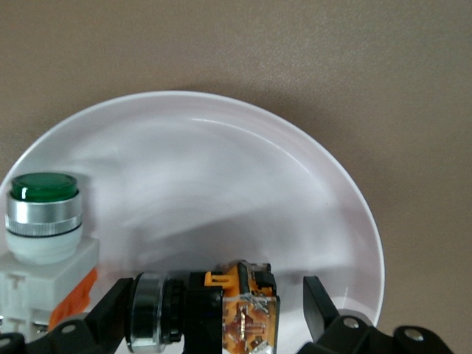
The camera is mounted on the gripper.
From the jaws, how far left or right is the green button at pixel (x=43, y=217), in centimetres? left: 6.8
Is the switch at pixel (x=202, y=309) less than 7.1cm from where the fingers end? yep
